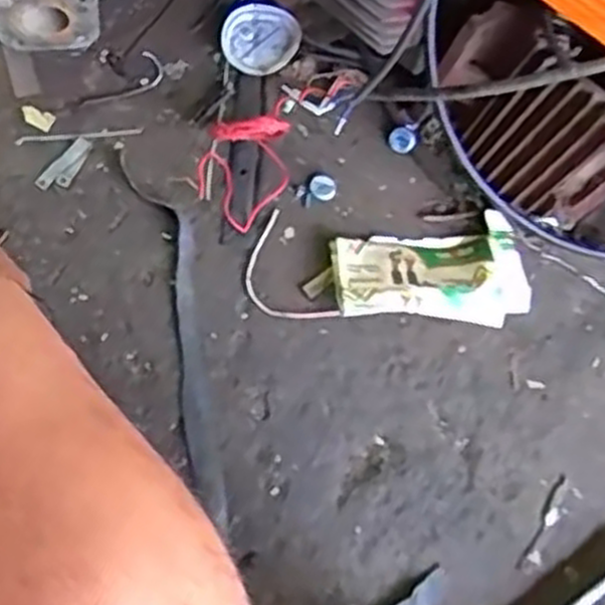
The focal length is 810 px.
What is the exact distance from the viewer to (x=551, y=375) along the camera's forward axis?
2.776 feet

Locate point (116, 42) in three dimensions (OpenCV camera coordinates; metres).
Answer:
(-0.209, -0.294, 0.863)

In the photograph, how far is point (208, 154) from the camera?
2.722 feet

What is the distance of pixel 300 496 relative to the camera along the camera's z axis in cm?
78.4

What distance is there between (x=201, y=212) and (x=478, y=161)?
0.938 feet

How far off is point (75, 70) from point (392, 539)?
0.57 metres

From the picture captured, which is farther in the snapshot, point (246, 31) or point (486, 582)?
point (246, 31)

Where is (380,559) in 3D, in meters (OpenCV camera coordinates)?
(0.059, 0.214, 0.776)

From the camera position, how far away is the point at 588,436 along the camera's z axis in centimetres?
83.4

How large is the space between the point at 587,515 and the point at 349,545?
216 millimetres

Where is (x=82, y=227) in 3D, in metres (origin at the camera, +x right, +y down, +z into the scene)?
(-0.228, -0.076, 0.815)

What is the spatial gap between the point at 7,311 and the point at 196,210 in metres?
0.52

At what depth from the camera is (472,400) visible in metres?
0.83

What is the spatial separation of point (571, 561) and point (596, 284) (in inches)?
10.12

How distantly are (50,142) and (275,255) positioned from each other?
26.8 centimetres

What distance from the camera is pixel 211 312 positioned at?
808mm

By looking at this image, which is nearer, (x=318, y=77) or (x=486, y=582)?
(x=486, y=582)

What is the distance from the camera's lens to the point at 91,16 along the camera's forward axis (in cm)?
81.1

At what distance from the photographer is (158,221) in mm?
817

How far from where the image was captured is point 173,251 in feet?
2.66
